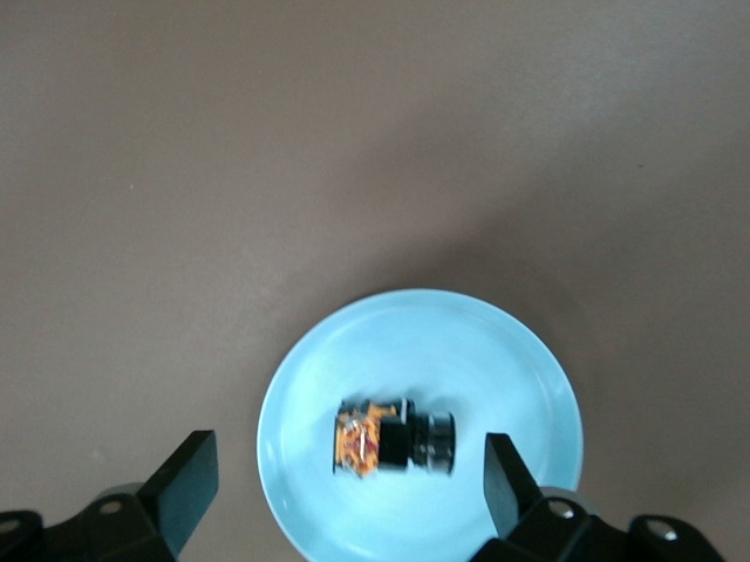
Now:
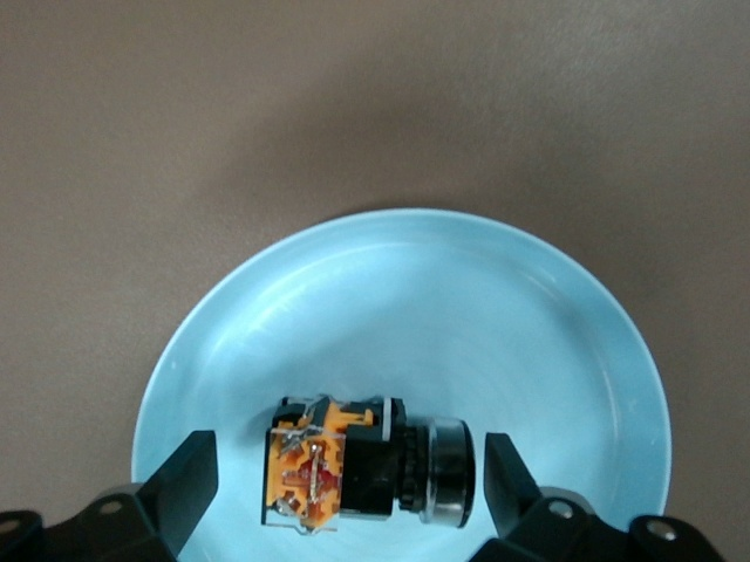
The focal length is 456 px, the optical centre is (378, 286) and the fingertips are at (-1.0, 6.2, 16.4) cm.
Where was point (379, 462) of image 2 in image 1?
[400, 436]
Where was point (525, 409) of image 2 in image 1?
[490, 400]
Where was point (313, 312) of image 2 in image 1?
[359, 347]
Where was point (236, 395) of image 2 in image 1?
[312, 399]
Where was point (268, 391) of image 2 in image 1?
[332, 396]
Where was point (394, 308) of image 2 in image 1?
[408, 344]
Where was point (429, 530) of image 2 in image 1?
[431, 478]
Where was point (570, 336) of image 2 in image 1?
[515, 356]
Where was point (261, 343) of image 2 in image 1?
[328, 368]
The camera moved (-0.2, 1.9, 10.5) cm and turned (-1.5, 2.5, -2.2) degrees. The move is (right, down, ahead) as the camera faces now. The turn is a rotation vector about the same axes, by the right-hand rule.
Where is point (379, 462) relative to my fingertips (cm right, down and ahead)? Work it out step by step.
In image 1: (400, 436)
Lens distortion: small
With the camera's turn undone = (400, 436) rotated by (1.5, -2.5, 2.2) degrees = (374, 423)
Disparity in y = 423 - 462 = -39 px
Pixels from centre = 423 - 286 = 137 px
Depth = (focal length * move down - pixels from centre * move ahead) / disparity = (456 * 1.9 - 137 * 10.5) / (-39) = (866.4 - 1438.5) / (-39) = -572.1 / (-39) = 14.7 cm
Right of the camera = (x - centre x) * depth / focal length = (379 - 378) * 14.7 / 456 = 0.0 cm
Down from the camera = (y - centre y) * depth / focal length = (462 - 286) * 14.7 / 456 = 5.7 cm
Offset = (right, down, depth) - fingertips = (0.0, 5.7, 14.7) - (-1.0, 6.2, 16.4) = (1.0, -0.5, -1.7) cm
Is that point where the fingertips would close? yes
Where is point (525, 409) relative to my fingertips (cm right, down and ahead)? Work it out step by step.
In image 1: (490, 400)
Lens distortion: small
With the camera's turn undone = (490, 400) rotated by (1.5, -2.5, 2.2) degrees = (464, 390)
Disparity in x = 464 - 525 = -61 px
Pixels from centre = 464 - 378 = 86 px
Depth = (focal length * move right - pixels from centre * move ahead) / disparity = (456 * (-0.2) - 86 * 10.5) / (-61) = (-91.2 - 903) / (-61) = -994.2 / (-61) = 16.3 cm
Right of the camera = (x - centre x) * depth / focal length = (525 - 378) * 16.3 / 456 = 5.3 cm
Down from the camera = (y - centre y) * depth / focal length = (409 - 286) * 16.3 / 456 = 4.4 cm
Offset = (right, down, depth) - fingertips = (5.3, 4.4, 16.3) - (-1.0, 6.2, 16.4) = (6.3, -1.8, -0.1) cm
Is that point where the fingertips would close? no
